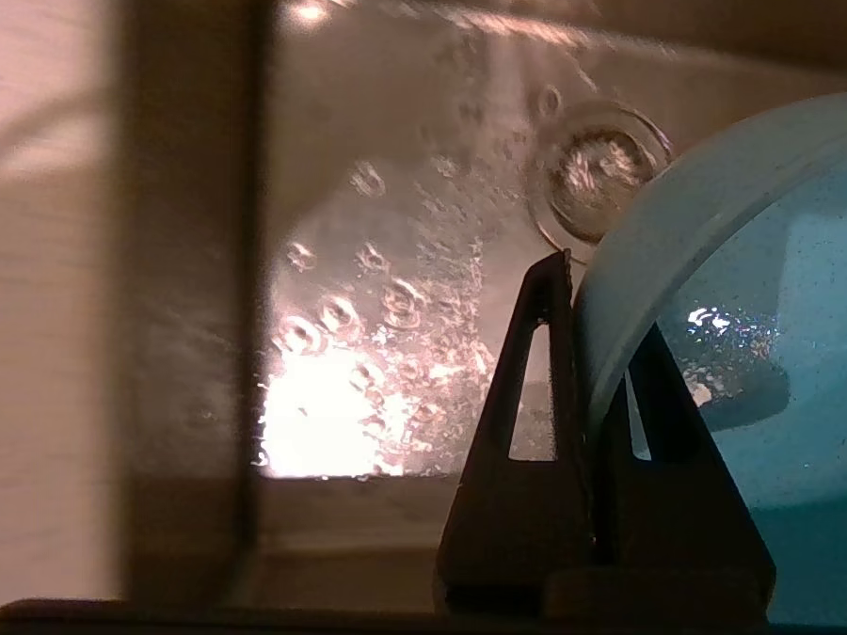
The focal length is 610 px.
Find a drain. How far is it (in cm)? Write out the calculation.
Location: (602, 149)
Opposite edges: (538, 227), (633, 111)
Size in the image = sqrt((633 - 538)^2 + (227 - 111)^2) = 150 px
Actual size: about 10.3 cm
Distance from the camera = focal length * actual size / size in the image = 610 * 10.3 / 150 = 41.9 cm
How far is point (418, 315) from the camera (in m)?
0.398
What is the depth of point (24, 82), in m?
0.163
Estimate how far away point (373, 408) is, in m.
0.399
